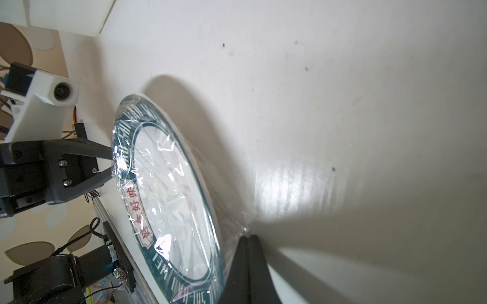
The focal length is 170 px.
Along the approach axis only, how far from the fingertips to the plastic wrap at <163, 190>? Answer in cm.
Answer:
Approx. 5 centimetres
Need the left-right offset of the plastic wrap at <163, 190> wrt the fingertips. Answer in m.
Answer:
0.07 metres to the left
